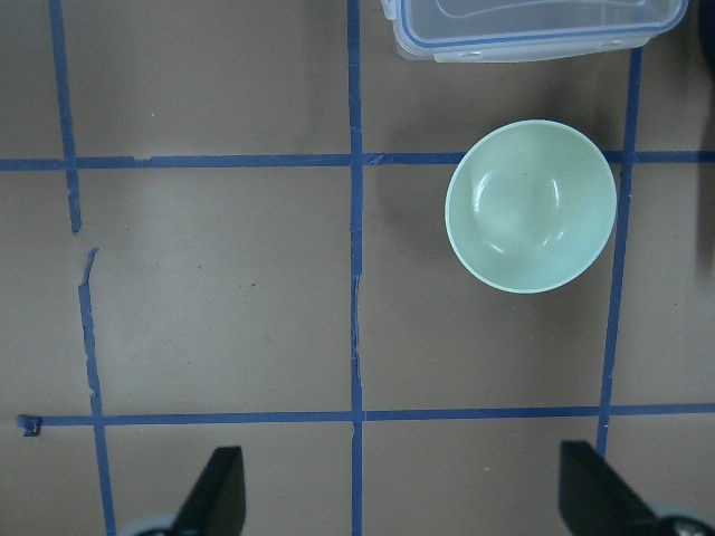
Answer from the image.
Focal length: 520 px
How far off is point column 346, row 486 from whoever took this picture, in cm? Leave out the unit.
51.3
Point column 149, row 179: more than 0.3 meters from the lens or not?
yes
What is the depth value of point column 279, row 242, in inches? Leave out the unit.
18.3
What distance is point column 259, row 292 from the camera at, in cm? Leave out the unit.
47.2
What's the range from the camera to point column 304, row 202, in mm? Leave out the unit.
457
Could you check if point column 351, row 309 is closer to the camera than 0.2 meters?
no
